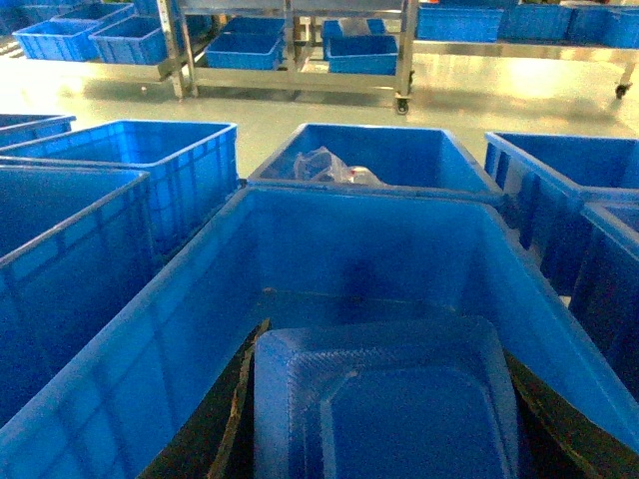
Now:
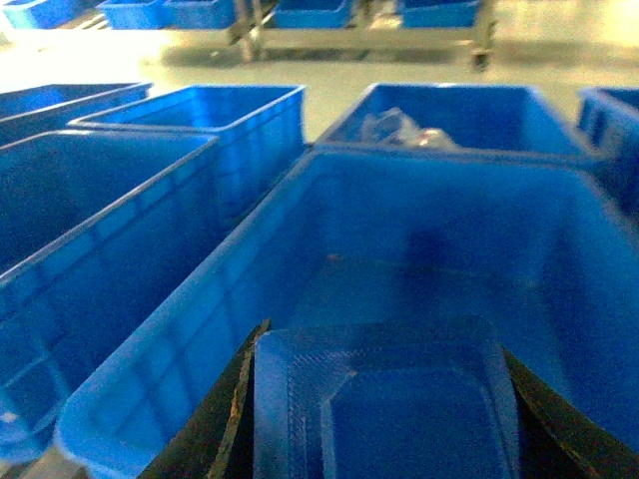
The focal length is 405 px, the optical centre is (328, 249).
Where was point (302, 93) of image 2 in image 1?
[234, 131]
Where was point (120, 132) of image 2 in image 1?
[38, 166]
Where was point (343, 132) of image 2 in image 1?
[276, 169]
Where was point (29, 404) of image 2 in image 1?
out of view
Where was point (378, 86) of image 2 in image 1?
[309, 126]
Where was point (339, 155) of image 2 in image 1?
[272, 191]
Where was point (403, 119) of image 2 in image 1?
[333, 157]
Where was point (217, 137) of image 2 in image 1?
[147, 172]
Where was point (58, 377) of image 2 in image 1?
out of view
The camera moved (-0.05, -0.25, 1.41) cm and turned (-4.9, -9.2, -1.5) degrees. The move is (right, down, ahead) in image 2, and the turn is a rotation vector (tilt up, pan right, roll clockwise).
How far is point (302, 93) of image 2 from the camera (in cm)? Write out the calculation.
In image 1: (234, 131)
Lens distortion: small
Corrected for the turn = (234, 131) rotated by (4.9, 9.2, 1.5) degrees = (302, 94)
Shift in y = 94 - 93 = 1 px, too small to triangulate
Depth by eye ~ 93.1 cm
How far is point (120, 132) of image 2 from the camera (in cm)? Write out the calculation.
In image 1: (38, 166)
Lens distortion: small
Corrected for the turn = (38, 166) rotated by (4.9, 9.2, 1.5) degrees = (125, 132)
Shift in x = 125 - 120 = 5 px, too small to triangulate
Depth by eye ~ 63.8 cm
